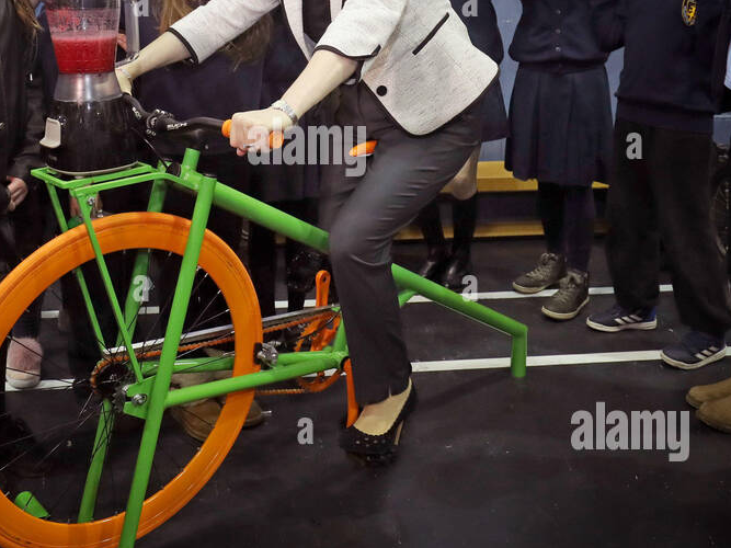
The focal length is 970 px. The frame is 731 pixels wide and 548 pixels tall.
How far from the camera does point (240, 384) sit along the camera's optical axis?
229 centimetres

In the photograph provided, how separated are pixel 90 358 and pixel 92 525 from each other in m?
0.37

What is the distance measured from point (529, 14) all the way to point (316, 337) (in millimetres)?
1719

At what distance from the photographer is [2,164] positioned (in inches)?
90.4

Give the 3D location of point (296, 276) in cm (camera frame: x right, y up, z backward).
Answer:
(-23, -1, -323)

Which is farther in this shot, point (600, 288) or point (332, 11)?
point (600, 288)

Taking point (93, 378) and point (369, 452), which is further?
point (369, 452)

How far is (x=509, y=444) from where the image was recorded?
9.18 feet

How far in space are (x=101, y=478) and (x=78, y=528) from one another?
1.06 feet

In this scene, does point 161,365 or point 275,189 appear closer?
point 161,365

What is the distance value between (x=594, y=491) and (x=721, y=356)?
42.3 inches

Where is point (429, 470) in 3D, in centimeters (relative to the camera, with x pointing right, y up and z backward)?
(17, -52, -266)

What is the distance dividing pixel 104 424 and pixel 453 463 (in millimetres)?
997

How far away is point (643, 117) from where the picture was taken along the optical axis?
3187 mm

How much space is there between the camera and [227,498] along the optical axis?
251 centimetres

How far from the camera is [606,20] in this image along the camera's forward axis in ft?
11.5

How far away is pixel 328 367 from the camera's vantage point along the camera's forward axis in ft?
8.30

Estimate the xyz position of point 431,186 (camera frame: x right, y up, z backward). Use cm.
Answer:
(16, 21, -238)

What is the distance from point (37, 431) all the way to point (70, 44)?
3.81ft

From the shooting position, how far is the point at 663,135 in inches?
124

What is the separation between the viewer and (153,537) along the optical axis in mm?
2340

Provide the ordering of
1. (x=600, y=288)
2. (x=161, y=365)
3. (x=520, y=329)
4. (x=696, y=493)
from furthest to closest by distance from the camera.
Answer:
(x=600, y=288) → (x=520, y=329) → (x=696, y=493) → (x=161, y=365)

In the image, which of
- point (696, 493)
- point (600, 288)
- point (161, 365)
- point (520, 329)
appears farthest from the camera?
point (600, 288)
